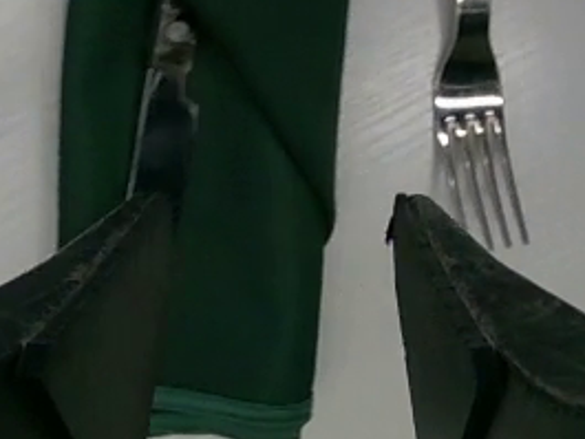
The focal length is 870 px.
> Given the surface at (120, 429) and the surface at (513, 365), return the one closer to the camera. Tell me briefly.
the surface at (513, 365)
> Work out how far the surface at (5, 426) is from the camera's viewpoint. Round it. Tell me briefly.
Approximately 3 inches.
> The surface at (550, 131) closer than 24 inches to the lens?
Yep
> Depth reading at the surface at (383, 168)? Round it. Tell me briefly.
Around 11 inches.
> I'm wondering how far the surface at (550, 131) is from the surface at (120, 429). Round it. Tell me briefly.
About 9 inches.
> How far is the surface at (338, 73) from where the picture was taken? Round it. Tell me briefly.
Estimated at 10 inches.
